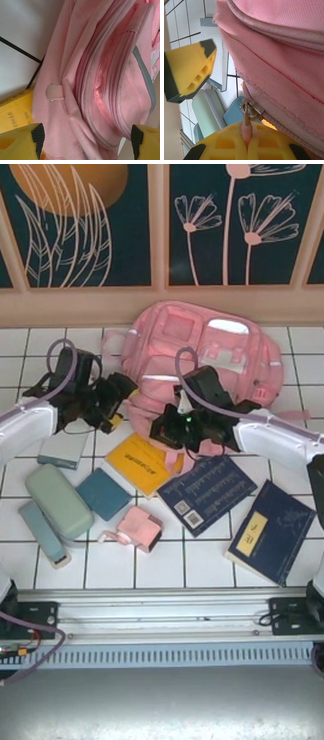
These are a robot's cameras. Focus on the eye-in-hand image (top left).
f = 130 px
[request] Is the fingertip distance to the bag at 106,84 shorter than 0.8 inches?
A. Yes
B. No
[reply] B
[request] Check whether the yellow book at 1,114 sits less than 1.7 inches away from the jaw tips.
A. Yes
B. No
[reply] B
